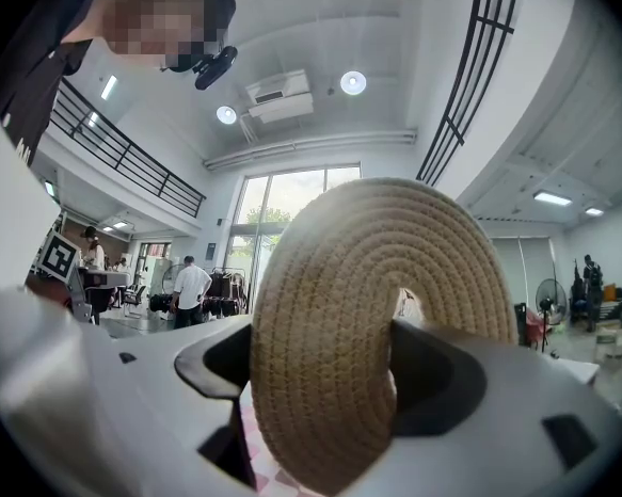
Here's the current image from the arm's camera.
The distance of the surface at (244, 115) from the surface at (248, 181) is about 1.96m.
The distance of the surface at (407, 119) from the surface at (276, 230) is about 4.07m.
The distance of the surface at (300, 154) from the surface at (350, 148) is about 1.37m.
The image puts the surface at (228, 226) at a depth of 4.19m.
The surface at (300, 154) is at a depth of 4.01m.
